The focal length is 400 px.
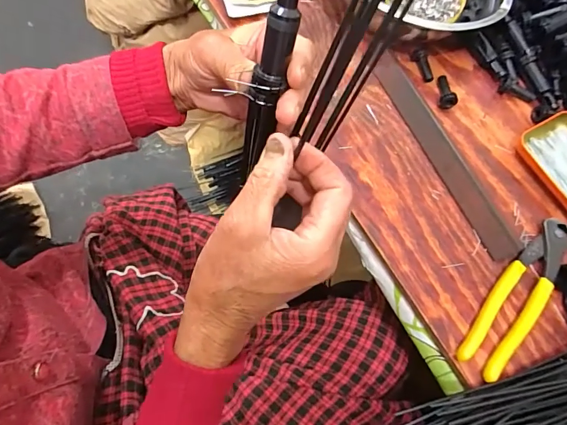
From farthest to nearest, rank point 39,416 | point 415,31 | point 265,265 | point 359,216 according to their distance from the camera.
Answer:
point 415,31
point 359,216
point 39,416
point 265,265

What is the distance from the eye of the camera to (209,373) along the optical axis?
0.229 meters

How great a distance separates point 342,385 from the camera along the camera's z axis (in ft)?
1.358

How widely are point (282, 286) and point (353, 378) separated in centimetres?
24.5

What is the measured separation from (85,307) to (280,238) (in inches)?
11.35

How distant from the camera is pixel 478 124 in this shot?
1.421 feet

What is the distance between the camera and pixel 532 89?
0.442 m

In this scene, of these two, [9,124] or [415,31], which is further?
[415,31]

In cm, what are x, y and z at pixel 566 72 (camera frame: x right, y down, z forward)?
(31.1, -15.4, 43.4)

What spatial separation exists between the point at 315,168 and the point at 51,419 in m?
0.226

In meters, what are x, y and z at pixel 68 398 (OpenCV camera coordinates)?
(-0.145, 0.125, 0.273)

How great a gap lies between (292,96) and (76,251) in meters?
0.350

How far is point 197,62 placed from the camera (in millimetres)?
284

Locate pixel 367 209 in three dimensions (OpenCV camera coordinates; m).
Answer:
(0.082, -0.003, 0.389)

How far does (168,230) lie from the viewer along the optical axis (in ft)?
1.694

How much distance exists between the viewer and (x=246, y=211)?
22.5cm

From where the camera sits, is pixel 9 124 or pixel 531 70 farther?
pixel 531 70

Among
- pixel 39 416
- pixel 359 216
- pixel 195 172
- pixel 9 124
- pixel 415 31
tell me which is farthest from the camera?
pixel 195 172

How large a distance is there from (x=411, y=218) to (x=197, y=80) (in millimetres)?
235

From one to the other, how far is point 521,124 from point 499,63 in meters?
0.074

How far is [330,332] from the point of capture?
44.8 cm

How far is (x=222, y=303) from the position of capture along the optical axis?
225 mm
